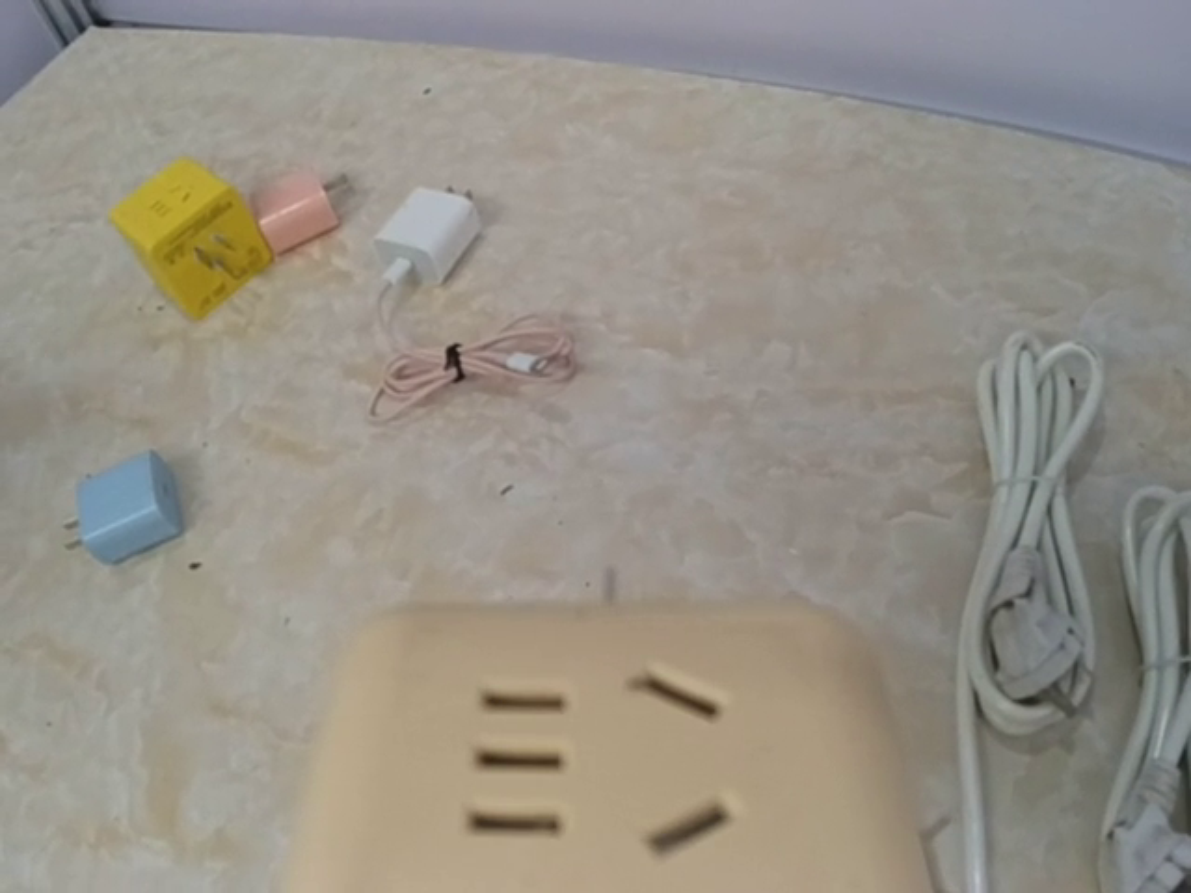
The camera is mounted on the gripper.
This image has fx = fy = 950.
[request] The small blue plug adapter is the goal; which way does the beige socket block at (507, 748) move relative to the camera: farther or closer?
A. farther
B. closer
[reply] A.
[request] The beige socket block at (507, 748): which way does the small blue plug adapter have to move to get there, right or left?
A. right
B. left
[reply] A.
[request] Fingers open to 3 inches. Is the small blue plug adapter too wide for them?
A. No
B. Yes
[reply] A.
